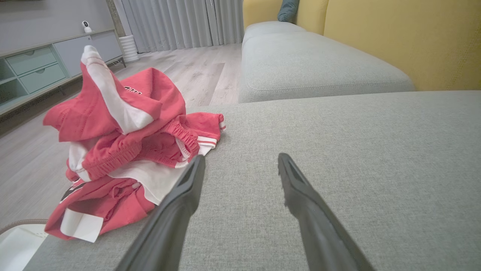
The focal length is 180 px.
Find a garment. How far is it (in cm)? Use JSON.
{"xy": [136, 138], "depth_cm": 18.9}
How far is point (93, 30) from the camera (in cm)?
244.7
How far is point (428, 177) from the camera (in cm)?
19.5
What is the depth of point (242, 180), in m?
0.225
